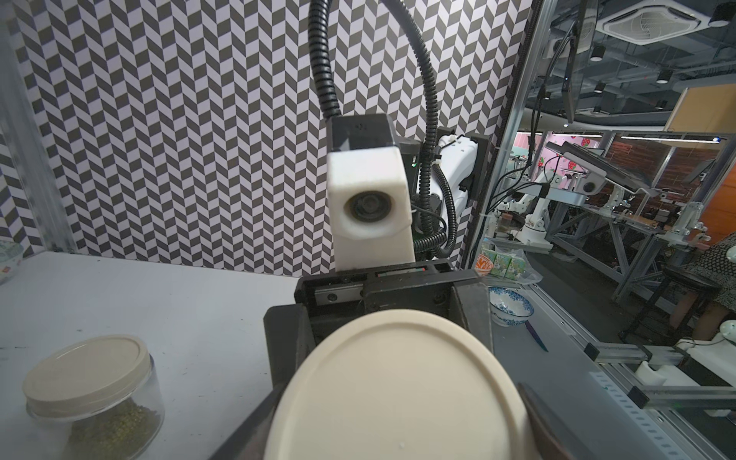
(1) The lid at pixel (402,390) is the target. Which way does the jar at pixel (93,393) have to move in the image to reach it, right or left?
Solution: Right
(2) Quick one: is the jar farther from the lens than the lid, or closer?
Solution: Farther
